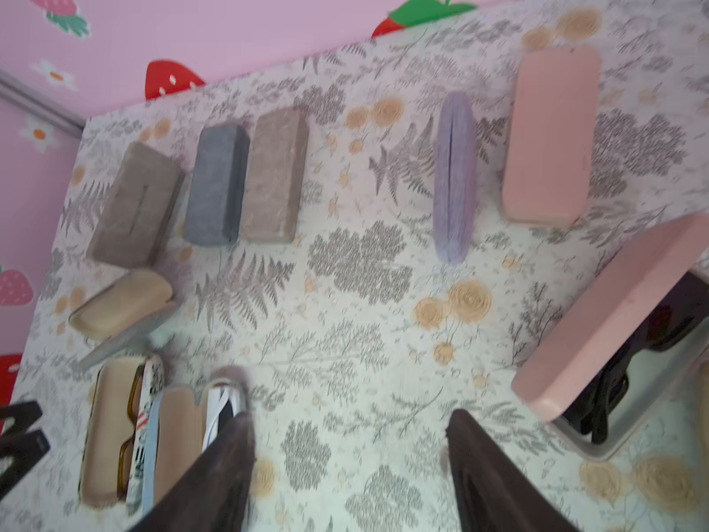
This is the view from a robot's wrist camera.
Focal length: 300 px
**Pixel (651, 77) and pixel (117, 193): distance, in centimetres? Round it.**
About 66 cm.

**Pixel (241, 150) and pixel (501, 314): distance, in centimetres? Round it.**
About 38 cm.

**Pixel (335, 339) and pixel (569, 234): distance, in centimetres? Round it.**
About 26 cm.

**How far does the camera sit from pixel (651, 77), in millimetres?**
I'd say 320 mm.

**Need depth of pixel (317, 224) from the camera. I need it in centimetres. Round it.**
Depth: 37 cm.

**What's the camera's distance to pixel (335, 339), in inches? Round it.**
Looks like 13 in.

